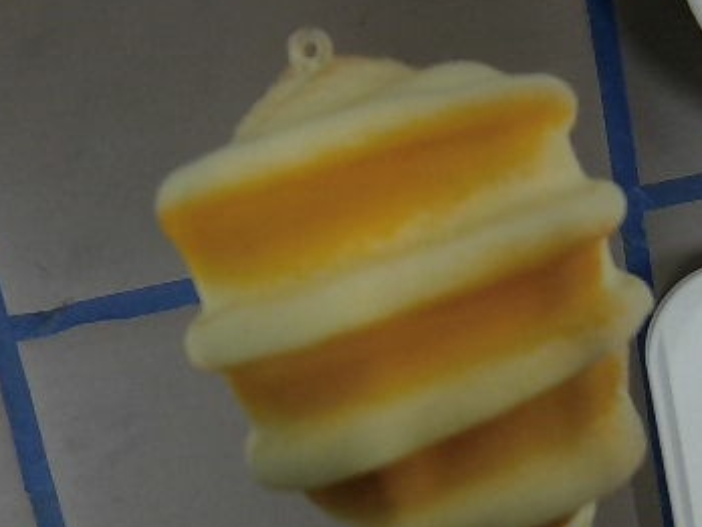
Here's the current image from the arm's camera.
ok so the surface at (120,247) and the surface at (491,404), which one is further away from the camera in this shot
The surface at (120,247)
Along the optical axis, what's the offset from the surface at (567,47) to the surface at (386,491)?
-0.216 metres
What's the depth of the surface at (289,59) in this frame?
0.331 metres
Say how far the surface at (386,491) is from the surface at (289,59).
0.236 metres
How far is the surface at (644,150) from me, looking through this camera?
0.345 metres
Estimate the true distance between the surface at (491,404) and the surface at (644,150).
0.257 metres
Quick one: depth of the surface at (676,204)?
0.350 metres
